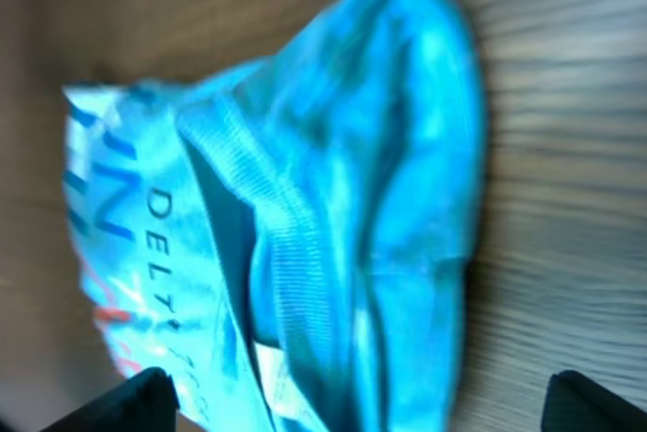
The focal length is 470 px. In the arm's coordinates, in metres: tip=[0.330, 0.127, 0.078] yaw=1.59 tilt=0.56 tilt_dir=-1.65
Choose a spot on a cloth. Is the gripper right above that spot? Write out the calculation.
Cloth: at (274, 185)
Where the gripper would land: (493, 244)
Error right in the picture ≈ -0.056 m
Error up in the picture ≈ 0.025 m
Picture right, in the arm's axes = (cos(yaw), sin(yaw)) = (cos(1.59), sin(1.59)) = (-0.019, 1.000)
Picture up, in the arm's axes = (-sin(yaw), cos(yaw)) = (-1.000, -0.019)
Move = error right × picture right + error up × picture up = -0.056 × (-0.019, 1.000) + 0.025 × (-1.000, -0.019) = (-0.024, -0.056) m
New position = tip + move = (0.330, 0.127) + (-0.024, -0.056) = (0.306, 0.071) m
Distance to move = √((-0.024)² + (-0.056)²) = 0.061 m
Lined up (within 0.02 m)? 0.061 ≥ 0.02, so no
